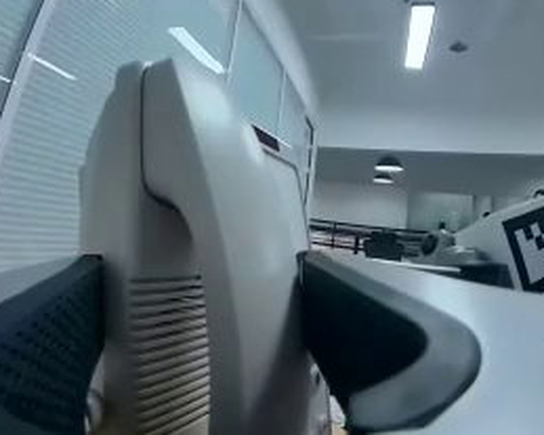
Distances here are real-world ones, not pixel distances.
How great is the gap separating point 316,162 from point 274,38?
10.731 feet

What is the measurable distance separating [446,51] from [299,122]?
2.45 metres

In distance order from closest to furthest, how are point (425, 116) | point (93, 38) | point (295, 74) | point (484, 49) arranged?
point (93, 38), point (295, 74), point (484, 49), point (425, 116)

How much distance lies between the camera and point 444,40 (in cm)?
370.2

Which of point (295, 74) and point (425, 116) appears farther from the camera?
point (425, 116)

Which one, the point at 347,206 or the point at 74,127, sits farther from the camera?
the point at 347,206

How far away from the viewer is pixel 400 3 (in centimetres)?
305.4

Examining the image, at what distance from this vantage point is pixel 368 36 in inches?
145.43

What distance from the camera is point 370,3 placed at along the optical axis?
10.102 feet

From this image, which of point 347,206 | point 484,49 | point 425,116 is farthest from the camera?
point 347,206

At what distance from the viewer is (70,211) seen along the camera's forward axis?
0.81m

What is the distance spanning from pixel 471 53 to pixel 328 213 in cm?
369.7

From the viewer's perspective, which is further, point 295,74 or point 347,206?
point 347,206

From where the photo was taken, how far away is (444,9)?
10.325ft

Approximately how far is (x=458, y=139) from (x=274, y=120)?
11.337 ft

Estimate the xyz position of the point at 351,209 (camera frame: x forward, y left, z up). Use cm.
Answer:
(632.7, -153.5, 12.8)

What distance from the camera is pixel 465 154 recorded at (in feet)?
15.26

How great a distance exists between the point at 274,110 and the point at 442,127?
331.6cm

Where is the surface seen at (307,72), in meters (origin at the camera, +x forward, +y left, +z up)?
(3.752, -0.508, 1.787)

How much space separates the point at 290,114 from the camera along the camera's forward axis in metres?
3.08

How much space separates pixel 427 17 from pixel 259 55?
5.318 ft

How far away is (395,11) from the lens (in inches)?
126.44

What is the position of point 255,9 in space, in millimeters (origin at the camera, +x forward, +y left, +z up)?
(1797, 66, 1359)
